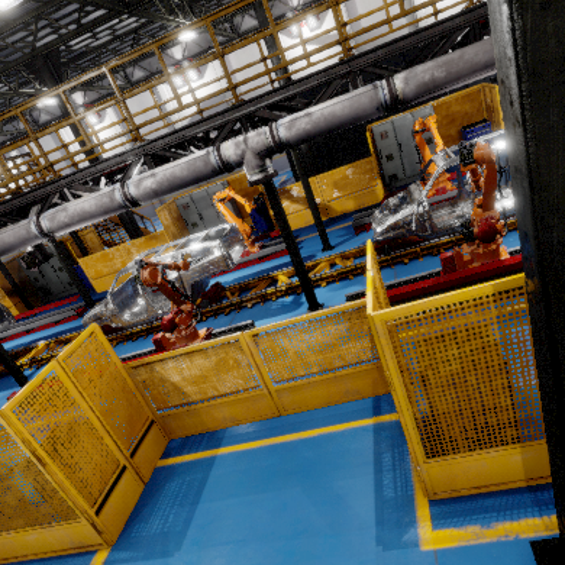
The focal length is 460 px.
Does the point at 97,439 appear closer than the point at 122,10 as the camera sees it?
Yes

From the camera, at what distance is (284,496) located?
5.30 meters

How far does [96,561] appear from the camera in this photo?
17.9ft

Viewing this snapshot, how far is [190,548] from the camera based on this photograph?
16.7 ft

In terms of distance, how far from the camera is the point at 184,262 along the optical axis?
1005cm

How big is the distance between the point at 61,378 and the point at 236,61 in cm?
2896

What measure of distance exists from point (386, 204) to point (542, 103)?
32.8 feet

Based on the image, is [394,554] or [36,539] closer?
[394,554]

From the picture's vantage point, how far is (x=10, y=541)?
231 inches

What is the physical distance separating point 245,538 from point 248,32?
101 feet

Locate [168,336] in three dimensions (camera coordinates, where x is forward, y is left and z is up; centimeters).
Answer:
(954, 230, -117)

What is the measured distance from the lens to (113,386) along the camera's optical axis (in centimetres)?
664

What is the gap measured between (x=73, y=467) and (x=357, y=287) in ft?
22.1

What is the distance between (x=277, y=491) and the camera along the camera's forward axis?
5.41 meters

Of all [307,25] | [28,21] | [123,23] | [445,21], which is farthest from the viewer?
[307,25]

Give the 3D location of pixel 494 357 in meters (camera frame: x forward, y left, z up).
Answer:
(3.78, -1.80, -0.65)

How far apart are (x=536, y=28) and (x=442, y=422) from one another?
325 cm

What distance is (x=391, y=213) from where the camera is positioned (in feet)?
37.8

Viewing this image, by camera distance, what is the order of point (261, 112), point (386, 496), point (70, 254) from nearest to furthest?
point (386, 496) → point (261, 112) → point (70, 254)

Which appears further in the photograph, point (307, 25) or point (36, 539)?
point (307, 25)

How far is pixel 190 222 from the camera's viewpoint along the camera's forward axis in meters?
19.2

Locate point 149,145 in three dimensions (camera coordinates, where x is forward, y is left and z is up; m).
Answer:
(9.24, 2.44, 2.46)

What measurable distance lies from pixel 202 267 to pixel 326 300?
3.13 m
